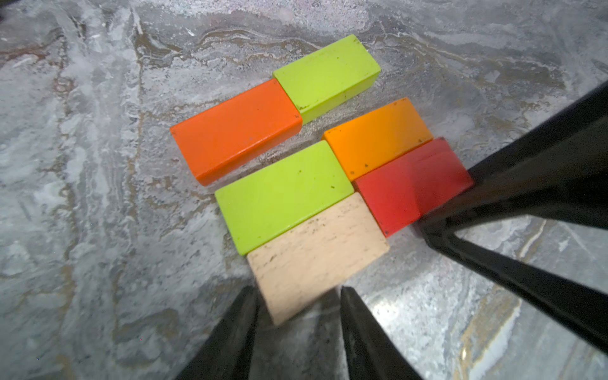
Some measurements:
Do the fingers need to come up or go down in the wrist cam's view to aim at the plain block at (315, 250)? up
Which direction and how far sideways to align the fingertips with the plain block at (315, 250)? (in millimetres) Positive means right. +7
